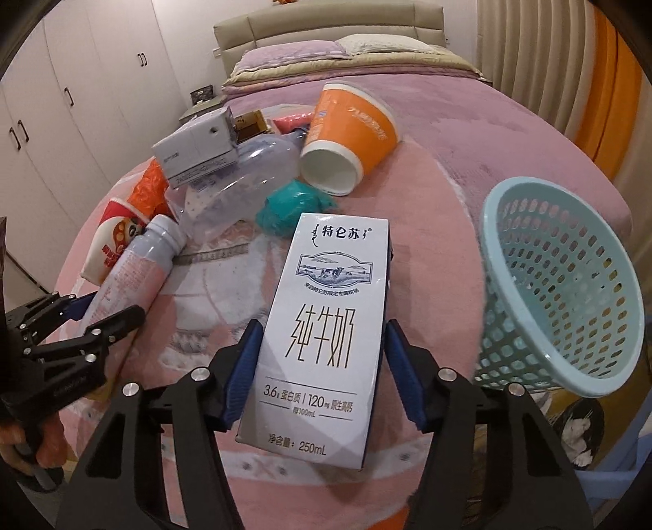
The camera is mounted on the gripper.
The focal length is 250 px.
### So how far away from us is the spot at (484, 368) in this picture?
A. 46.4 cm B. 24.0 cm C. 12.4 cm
B

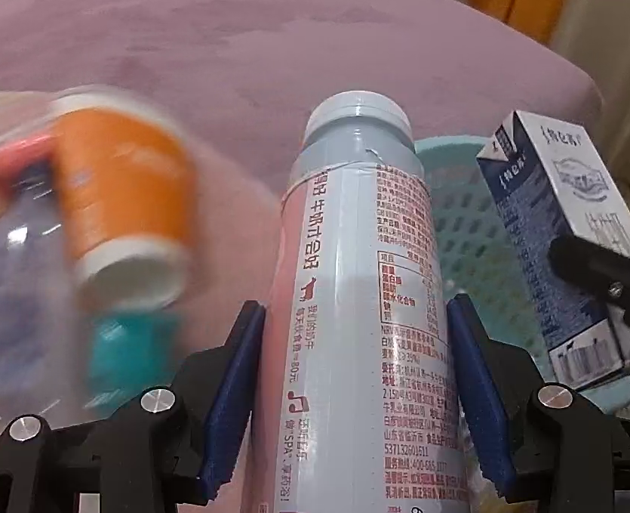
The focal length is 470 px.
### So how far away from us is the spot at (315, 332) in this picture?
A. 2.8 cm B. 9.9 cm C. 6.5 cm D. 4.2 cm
B

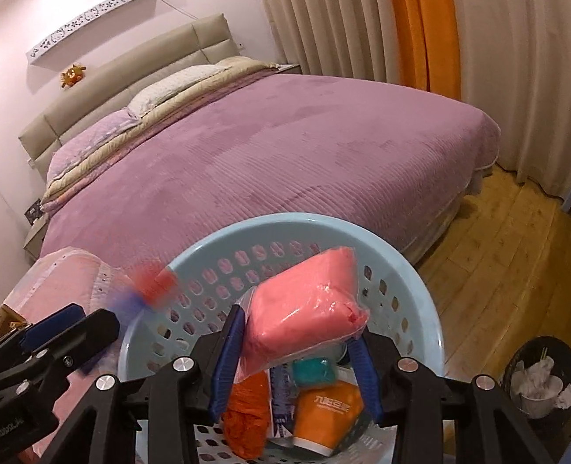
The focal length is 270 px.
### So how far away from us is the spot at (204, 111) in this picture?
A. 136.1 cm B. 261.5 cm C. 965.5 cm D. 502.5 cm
A

